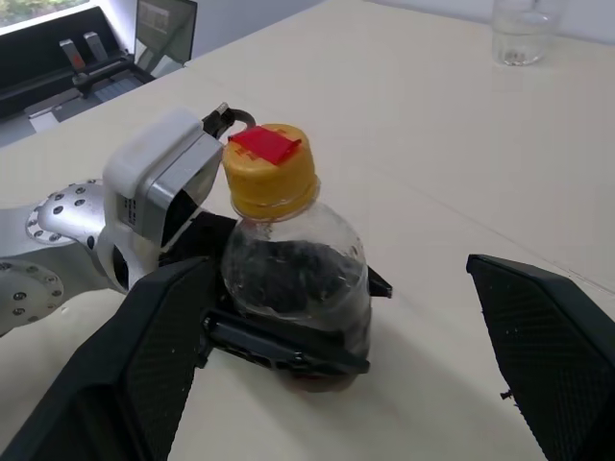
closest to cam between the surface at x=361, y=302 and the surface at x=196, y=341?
The surface at x=196, y=341.
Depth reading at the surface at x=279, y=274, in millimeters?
138 millimeters.
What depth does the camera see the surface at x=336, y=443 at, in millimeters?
214 millimeters.
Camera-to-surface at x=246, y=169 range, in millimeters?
115 millimeters.
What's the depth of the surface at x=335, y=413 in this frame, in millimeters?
225 millimeters.
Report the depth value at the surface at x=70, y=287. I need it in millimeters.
223 millimeters.
